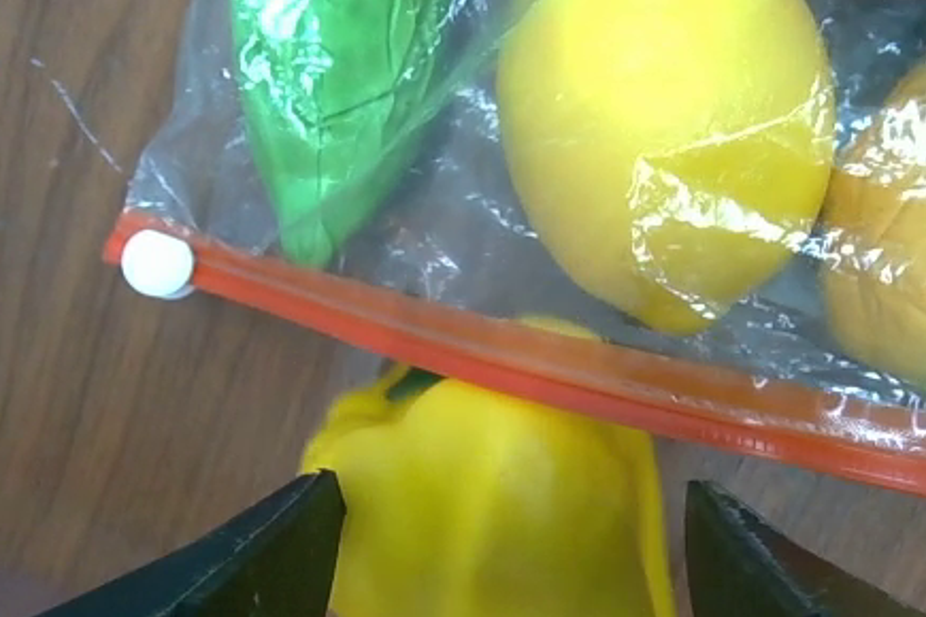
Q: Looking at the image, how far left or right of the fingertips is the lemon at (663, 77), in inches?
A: right by 1.1 inches
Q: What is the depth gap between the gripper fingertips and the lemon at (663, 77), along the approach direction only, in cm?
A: 5.2 centimeters
